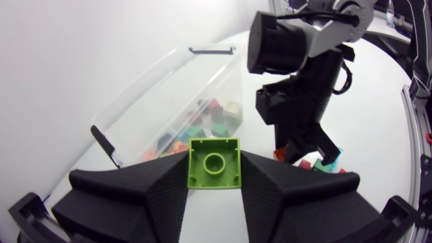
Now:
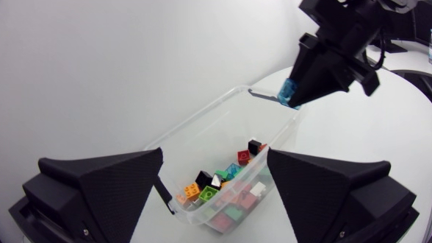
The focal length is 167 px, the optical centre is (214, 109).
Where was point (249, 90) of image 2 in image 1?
[190, 48]
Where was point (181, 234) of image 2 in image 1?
hidden
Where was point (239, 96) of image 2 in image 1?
[180, 56]
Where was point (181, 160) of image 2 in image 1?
[130, 125]
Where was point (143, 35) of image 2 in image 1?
[89, 16]
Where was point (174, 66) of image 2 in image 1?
[120, 42]
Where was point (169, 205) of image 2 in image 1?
[113, 158]
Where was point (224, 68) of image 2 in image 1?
[169, 39]
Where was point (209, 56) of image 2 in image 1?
[154, 28]
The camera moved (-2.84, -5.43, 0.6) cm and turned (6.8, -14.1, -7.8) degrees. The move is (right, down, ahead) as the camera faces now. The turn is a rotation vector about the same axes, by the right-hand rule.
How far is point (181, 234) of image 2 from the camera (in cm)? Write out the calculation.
Same point in image 1: hidden, so can't triangulate
Depth ~ 28.7 cm
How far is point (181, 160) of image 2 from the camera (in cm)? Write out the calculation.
Same point in image 1: (130, 125)
Lens distortion: too large to triangulate
Depth ~ 33.4 cm
